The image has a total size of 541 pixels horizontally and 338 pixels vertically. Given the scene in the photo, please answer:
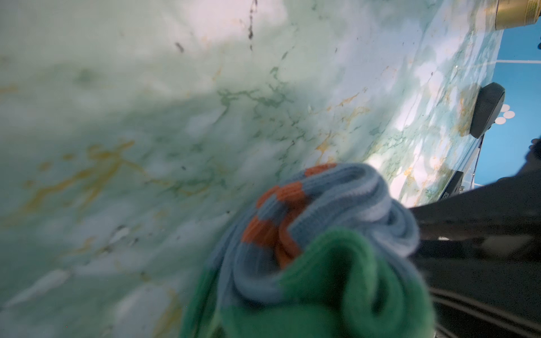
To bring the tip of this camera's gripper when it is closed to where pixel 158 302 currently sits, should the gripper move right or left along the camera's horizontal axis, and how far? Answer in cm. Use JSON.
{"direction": "left", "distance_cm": 4.2}

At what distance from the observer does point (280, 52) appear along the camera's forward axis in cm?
7.3

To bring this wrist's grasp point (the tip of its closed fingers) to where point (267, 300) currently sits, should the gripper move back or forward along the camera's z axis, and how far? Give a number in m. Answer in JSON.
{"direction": "back", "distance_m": 0.042}

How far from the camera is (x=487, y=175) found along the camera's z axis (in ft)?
1.76

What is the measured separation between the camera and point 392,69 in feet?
0.43

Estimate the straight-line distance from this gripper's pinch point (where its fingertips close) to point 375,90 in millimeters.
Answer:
112

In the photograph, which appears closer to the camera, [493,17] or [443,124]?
[443,124]

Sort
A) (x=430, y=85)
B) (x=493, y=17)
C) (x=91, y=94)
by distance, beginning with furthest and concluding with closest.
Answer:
1. (x=493, y=17)
2. (x=430, y=85)
3. (x=91, y=94)

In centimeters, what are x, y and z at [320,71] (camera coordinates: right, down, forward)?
(1.9, -3.7, 8.9)

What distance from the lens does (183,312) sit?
0.238 feet

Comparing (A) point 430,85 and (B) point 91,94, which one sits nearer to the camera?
(B) point 91,94

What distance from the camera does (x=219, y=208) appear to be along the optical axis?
7.2 cm

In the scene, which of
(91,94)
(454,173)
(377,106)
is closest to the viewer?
(91,94)

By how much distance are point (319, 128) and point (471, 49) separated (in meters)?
0.30

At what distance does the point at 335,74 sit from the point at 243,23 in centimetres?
5.2

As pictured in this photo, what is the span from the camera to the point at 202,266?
7.3cm

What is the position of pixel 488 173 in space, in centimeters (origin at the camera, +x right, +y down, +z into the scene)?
(58.4, 4.7, 53.3)

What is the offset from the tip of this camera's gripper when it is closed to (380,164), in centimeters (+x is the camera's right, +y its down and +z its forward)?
(8.0, -4.5, 5.7)

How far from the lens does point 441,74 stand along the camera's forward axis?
194 millimetres

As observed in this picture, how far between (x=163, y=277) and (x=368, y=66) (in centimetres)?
13.5

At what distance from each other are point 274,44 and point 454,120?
32.3cm

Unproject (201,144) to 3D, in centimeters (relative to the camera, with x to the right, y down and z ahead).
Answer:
(-2.7, -0.4, 6.3)

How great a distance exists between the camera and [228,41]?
2.40 inches

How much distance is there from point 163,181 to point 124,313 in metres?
0.04

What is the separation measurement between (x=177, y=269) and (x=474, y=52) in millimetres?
399

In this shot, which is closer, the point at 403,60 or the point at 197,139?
the point at 197,139

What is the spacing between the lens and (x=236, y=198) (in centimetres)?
7.6
